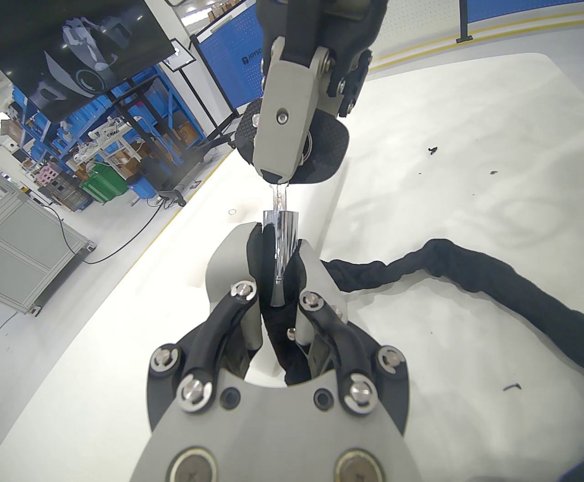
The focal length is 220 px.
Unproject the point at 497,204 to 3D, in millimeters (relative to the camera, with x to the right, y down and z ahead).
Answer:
(199, -37, 187)

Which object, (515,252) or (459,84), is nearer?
(515,252)

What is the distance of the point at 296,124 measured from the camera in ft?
0.297

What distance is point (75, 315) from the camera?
164.3cm

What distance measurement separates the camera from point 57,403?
23.5cm

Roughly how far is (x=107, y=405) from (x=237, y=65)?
12.285ft

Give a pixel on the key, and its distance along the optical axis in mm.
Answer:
(278, 196), 121 mm

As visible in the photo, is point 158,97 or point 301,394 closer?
point 301,394

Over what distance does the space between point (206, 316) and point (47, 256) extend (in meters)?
3.081

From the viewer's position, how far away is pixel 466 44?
1753 millimetres

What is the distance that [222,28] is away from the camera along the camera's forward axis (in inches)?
100.86

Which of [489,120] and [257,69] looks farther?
[257,69]

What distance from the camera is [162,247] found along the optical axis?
0.291m

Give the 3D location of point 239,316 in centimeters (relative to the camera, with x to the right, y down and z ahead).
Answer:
(-1.4, 2.6, 7.9)

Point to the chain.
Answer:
(456,266)

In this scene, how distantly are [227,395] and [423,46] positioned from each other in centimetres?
329.5

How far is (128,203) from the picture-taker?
303.7 cm

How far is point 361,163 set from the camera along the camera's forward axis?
12.09 inches

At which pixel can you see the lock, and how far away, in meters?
[281,238], 0.115 meters

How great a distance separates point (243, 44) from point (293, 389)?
3.650 metres
